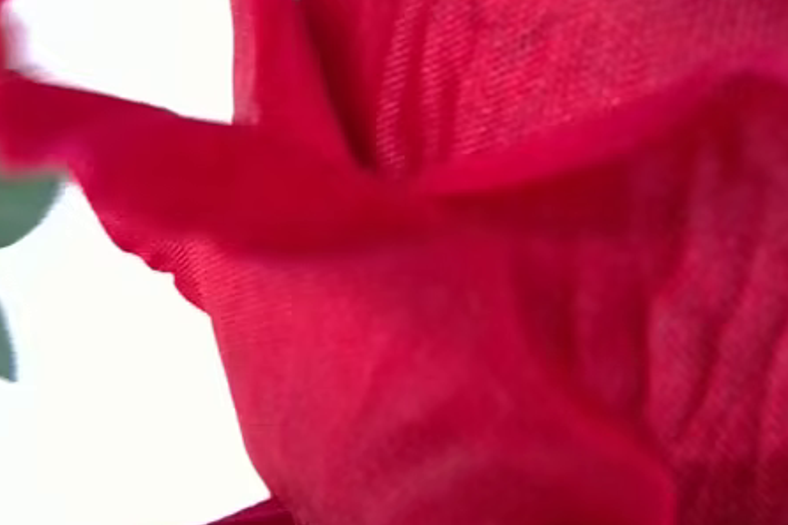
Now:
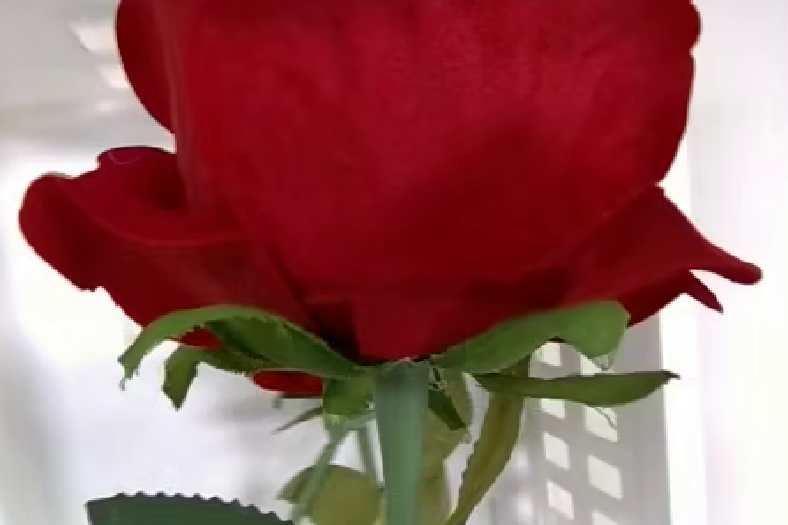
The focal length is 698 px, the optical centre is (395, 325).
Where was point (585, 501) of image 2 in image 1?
out of view
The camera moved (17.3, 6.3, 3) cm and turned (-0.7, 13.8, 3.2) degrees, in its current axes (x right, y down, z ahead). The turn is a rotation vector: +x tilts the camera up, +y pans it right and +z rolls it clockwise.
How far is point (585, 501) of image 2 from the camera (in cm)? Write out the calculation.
Same point in image 1: out of view, so can't triangulate
Estimated depth: about 31.2 cm
